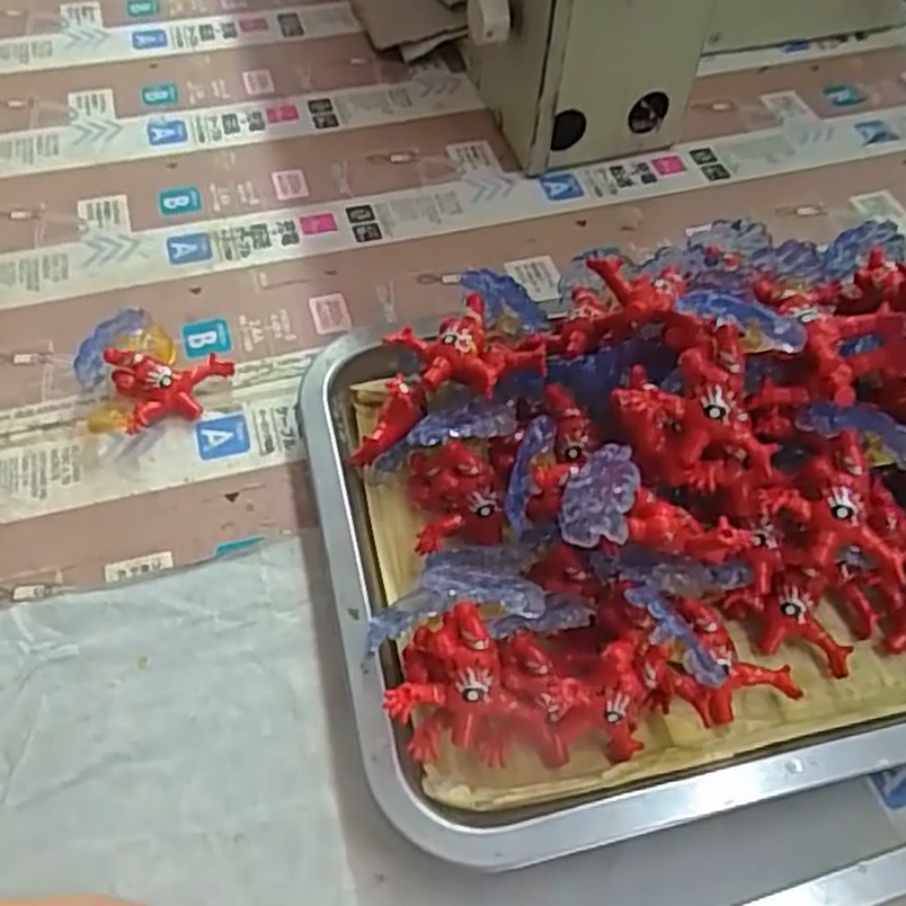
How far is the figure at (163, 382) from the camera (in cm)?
35.2
